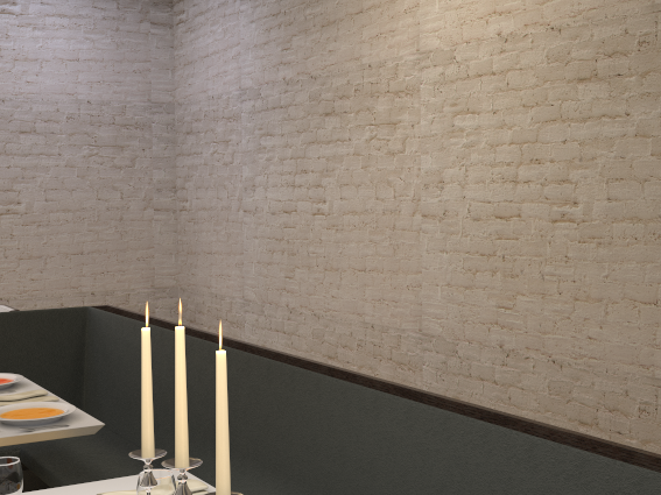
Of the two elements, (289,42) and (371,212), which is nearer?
(371,212)

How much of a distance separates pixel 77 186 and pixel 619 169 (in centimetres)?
573

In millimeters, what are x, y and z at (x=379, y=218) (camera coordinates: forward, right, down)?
(6969, 329, -197)

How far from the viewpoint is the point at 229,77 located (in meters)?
8.87

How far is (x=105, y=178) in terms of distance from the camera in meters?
9.59

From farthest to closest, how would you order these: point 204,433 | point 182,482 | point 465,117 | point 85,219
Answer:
point 85,219
point 465,117
point 204,433
point 182,482

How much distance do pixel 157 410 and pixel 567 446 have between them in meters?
2.48

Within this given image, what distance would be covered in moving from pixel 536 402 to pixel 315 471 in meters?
2.66

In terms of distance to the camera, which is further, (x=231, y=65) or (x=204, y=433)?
(x=231, y=65)

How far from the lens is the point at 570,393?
5493 mm

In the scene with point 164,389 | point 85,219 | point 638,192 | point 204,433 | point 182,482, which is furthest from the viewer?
point 85,219

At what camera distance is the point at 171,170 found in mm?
9925

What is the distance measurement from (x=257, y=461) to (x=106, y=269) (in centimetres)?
625

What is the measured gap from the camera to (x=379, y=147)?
273 inches

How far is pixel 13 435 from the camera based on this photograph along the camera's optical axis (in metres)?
3.56

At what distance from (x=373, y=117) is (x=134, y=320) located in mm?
2792

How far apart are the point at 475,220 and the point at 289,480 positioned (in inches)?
117

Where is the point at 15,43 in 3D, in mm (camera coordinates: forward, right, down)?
(9101, -2805, -1817)

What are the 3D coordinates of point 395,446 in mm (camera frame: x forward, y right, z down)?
(2961, 185, 568)

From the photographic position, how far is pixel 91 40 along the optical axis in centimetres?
946

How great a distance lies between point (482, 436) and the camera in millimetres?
2643

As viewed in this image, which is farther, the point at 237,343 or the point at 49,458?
the point at 49,458

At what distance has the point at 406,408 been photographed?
2.92 meters
